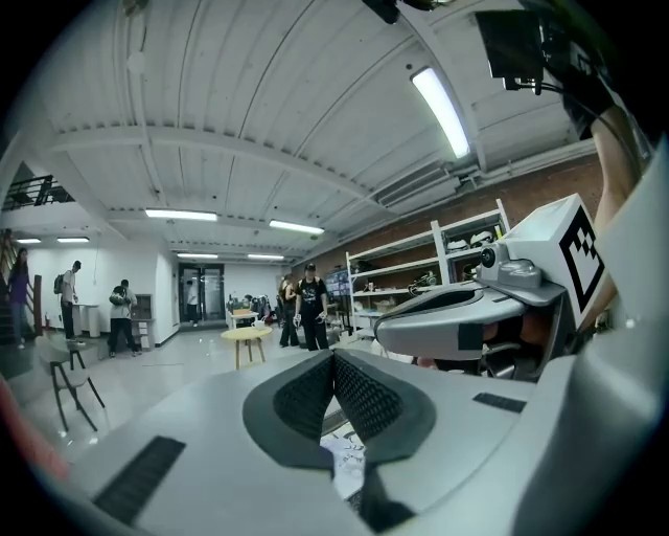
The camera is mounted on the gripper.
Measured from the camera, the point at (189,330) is 4065mm away.
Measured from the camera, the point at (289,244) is 5101mm away.
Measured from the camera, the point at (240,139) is 1406mm away.
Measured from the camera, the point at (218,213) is 2797mm away.
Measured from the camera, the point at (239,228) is 3607mm away.
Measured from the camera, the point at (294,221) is 3771mm away.
